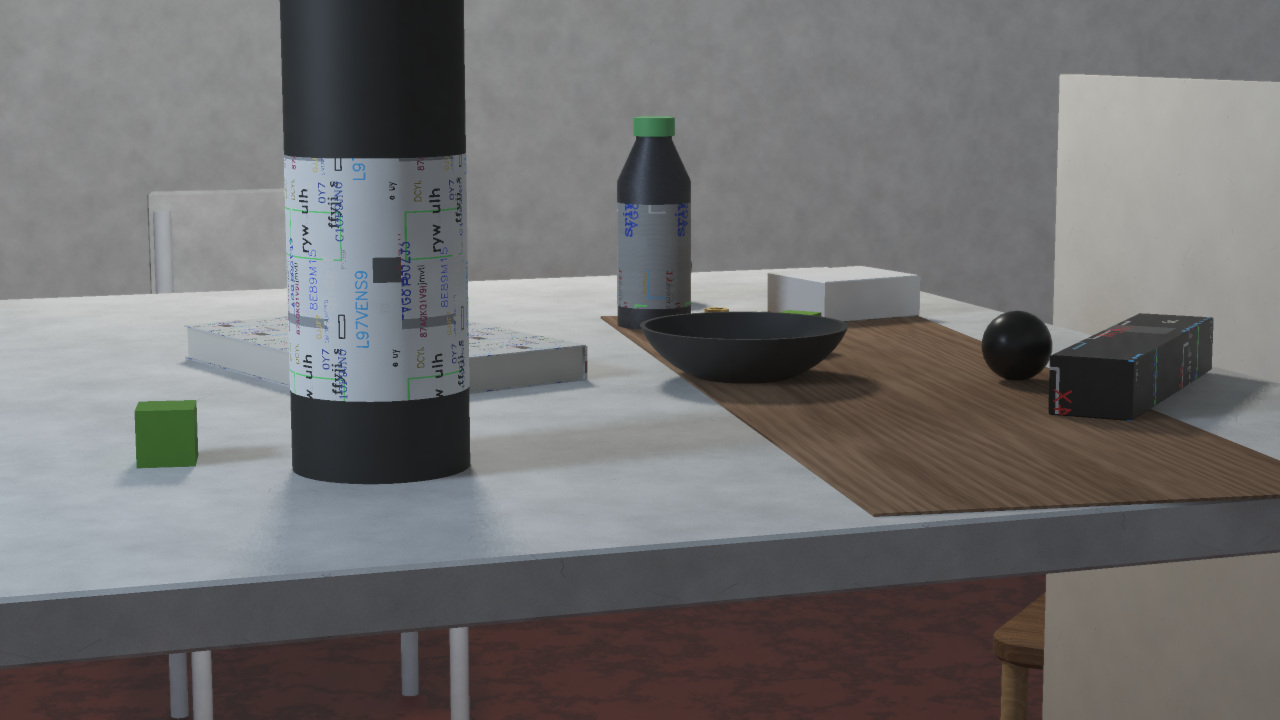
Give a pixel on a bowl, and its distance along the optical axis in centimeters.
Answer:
(744,353), 127.9 centimeters

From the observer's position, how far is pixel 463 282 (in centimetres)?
105.1

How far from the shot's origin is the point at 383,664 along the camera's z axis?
3789 millimetres

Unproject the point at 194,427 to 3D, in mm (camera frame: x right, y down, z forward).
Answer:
(-221, 34, 1073)

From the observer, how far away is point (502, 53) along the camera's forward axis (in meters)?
4.55

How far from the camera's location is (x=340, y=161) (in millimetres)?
1010

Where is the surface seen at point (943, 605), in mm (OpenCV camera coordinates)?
(585, 473, 4169)

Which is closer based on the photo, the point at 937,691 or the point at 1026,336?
the point at 1026,336

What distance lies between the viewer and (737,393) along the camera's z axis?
1.28 meters

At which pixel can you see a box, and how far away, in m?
(1130, 366), 1.180 m

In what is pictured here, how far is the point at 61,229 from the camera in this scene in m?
4.33

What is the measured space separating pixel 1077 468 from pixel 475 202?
3.58 m

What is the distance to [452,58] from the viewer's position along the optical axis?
1.03 m

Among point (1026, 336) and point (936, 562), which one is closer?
point (936, 562)

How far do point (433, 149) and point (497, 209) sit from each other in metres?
3.59

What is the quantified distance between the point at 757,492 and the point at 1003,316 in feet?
1.16

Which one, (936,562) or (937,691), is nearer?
(936,562)

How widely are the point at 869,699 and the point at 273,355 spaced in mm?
2405

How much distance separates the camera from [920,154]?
4.87 meters
